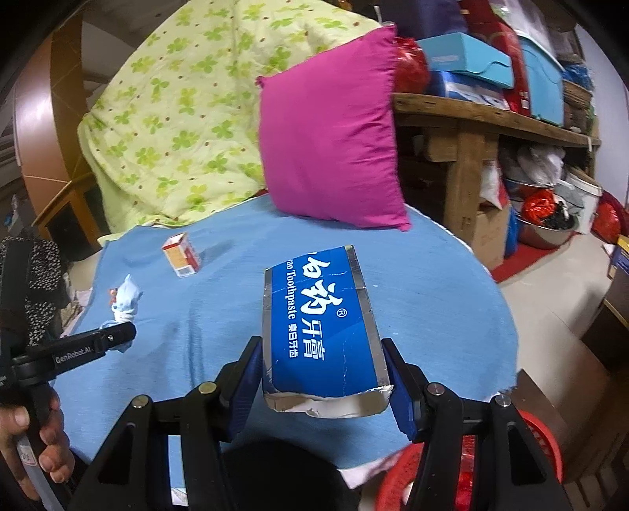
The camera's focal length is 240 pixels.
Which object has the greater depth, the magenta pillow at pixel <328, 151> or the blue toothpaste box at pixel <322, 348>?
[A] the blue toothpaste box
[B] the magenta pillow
B
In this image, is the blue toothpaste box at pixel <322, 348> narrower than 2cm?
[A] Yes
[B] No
B
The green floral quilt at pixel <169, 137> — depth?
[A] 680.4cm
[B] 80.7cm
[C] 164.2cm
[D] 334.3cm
B
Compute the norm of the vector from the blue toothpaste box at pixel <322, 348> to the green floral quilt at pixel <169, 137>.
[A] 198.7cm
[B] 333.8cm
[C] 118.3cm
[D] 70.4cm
C
